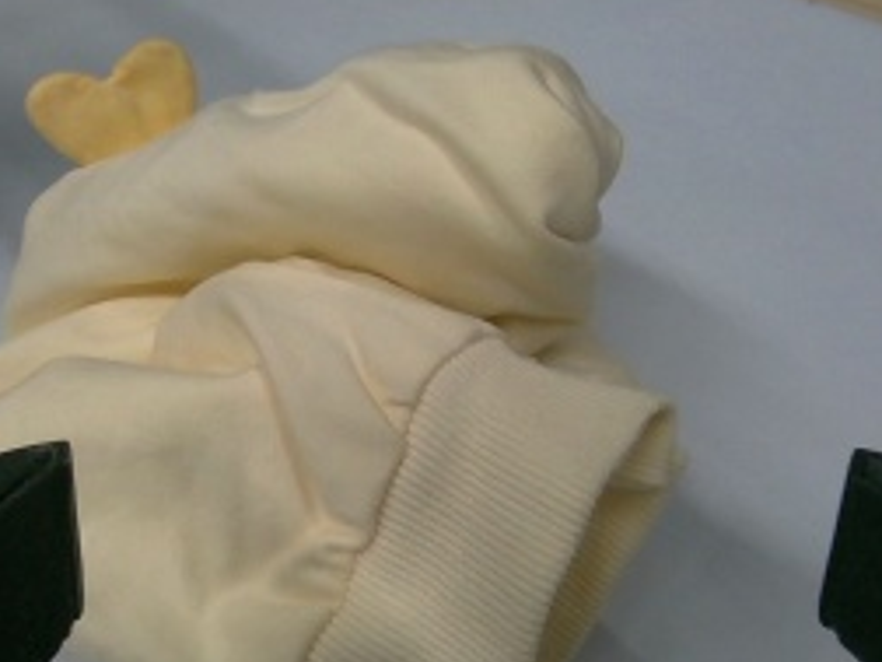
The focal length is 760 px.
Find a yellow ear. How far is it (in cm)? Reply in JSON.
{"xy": [99, 117], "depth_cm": 20.6}
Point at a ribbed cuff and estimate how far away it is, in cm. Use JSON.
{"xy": [530, 478], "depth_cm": 12.3}
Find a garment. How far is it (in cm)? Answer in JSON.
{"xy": [376, 460], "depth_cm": 13.0}
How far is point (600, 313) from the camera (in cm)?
21.6
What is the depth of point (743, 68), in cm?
26.8
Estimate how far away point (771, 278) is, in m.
0.215
